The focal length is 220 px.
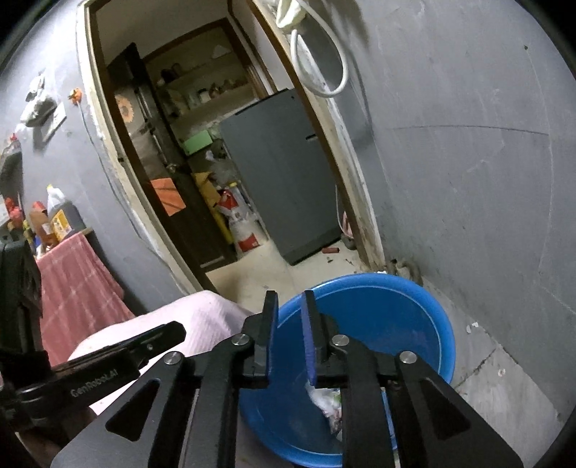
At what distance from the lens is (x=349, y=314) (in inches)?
13.41

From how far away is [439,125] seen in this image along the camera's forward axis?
363 mm

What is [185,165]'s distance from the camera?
55.59 inches

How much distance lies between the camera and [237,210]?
1589 millimetres

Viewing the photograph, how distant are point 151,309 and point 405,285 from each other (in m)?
0.884

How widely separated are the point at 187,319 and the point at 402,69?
66.0 cm

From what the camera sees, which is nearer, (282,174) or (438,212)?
(438,212)

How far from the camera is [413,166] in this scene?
540 mm

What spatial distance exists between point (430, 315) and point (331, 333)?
20.1cm

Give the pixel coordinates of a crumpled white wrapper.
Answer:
(326, 400)

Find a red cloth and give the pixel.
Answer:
(72, 277)

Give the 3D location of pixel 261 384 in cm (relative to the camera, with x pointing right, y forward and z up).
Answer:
(-0.9, 6.6, -5.1)

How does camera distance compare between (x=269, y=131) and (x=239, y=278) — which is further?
(x=239, y=278)

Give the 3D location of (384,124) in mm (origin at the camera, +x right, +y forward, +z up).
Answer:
(303, 567, 355)

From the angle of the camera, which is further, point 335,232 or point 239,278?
point 239,278

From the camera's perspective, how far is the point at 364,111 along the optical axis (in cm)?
61.9

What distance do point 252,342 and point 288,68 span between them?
2.848ft

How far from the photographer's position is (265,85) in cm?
151.9

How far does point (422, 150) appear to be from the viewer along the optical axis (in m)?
0.470
